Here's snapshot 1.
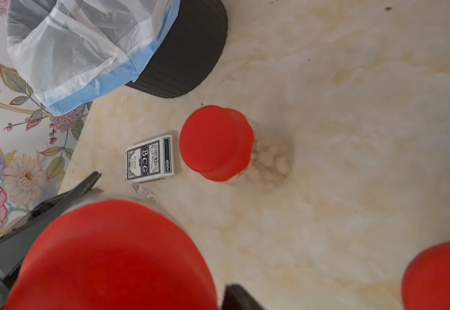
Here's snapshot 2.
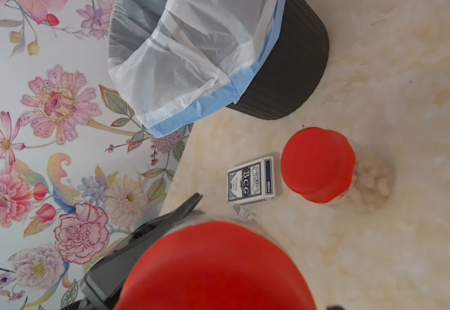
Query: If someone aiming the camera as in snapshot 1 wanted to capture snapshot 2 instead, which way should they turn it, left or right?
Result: left
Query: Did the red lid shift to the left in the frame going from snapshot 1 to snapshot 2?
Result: no
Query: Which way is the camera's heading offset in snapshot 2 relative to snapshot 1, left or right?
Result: left
